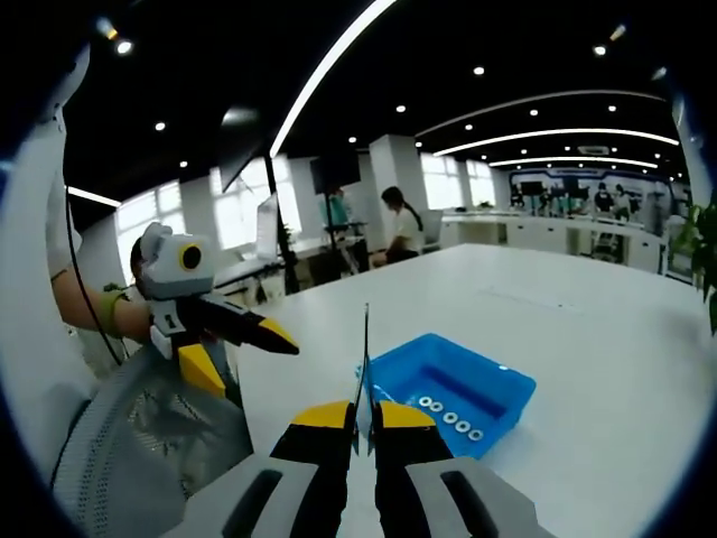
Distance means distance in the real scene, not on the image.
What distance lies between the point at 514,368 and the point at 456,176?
644.2 centimetres

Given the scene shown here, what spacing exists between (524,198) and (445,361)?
5.63 metres

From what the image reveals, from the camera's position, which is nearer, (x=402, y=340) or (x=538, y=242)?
(x=402, y=340)

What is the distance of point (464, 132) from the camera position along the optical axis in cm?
369.8

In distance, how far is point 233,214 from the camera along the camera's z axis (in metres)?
3.69

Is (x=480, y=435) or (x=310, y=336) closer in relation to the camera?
(x=480, y=435)

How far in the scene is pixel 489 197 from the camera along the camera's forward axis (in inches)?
230.75

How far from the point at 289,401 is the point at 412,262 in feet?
2.55

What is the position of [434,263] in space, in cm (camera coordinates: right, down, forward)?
(27.8, -8.8, 88.0)

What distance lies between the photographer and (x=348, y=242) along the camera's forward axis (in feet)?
7.41

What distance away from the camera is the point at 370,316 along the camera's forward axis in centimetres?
52.4

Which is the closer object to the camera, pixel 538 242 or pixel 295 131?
pixel 538 242

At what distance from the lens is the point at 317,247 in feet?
7.23

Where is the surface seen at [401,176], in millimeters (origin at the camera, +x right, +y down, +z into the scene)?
(693, -1923, 3769)

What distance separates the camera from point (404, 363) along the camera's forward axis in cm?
29.5

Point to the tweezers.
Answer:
[366, 353]

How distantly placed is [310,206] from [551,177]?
5698 millimetres

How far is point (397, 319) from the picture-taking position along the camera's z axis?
485mm
